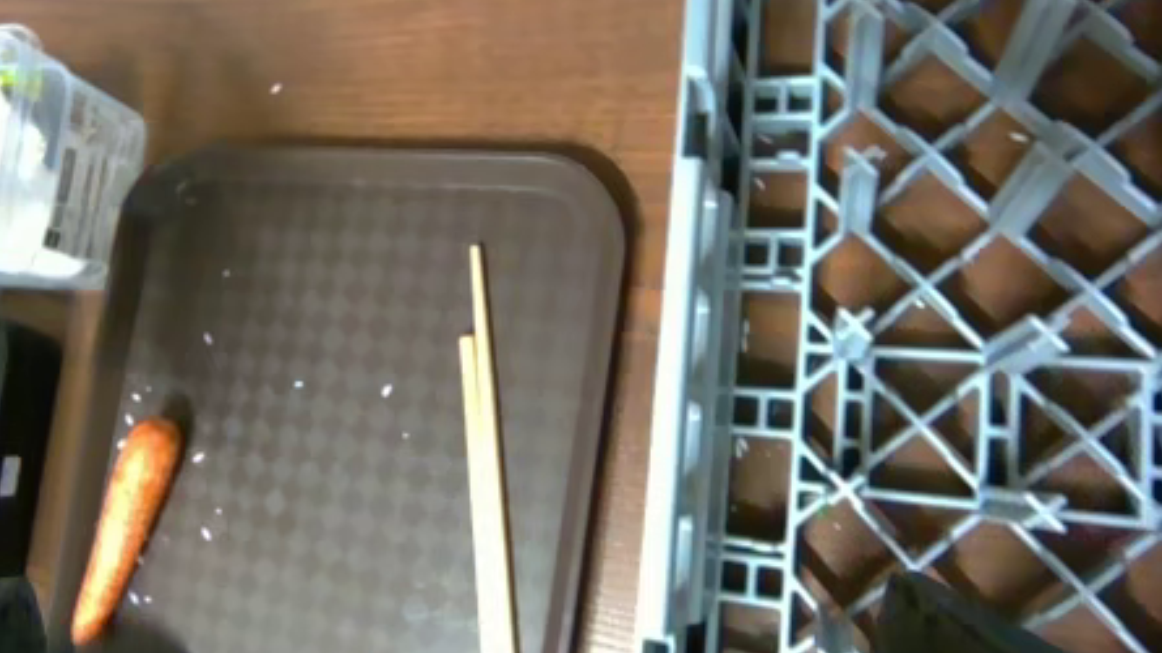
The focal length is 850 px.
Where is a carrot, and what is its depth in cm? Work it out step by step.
Position in the image: (144, 471)
Endpoints: (76, 640), (163, 422)
Span in the image = sqrt((163 - 76)**2 + (640 - 422)**2) = 235 px
True span ~ 13.4 cm
Distance = focal length * true span / span in the image = 850 * 13.4 / 235 = 48.5 cm
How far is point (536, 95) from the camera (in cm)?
42.4
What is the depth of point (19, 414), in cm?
49.3
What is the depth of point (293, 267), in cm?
46.0
